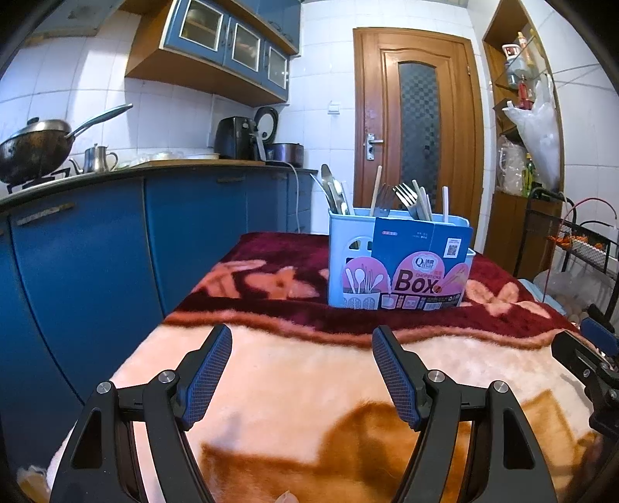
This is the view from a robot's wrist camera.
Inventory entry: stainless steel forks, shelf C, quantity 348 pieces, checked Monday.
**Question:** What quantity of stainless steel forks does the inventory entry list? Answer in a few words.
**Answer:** 348 pieces

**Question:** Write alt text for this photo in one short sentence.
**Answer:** A light blue holder full of cutlery stands on a blanket-covered surface in a kitchen with blue cabinets.

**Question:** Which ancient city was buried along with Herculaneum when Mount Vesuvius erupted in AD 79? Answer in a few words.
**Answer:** Pompeii

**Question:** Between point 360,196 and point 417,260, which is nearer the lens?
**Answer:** point 417,260

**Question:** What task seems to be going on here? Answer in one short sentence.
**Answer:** A gripper seems to be set up to handle cutlery in a holder on a table.

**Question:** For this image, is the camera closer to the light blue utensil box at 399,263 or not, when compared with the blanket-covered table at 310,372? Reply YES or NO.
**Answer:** NO

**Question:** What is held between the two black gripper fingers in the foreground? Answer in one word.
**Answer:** Nothing

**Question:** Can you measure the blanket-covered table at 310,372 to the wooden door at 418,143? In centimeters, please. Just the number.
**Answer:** 152.7

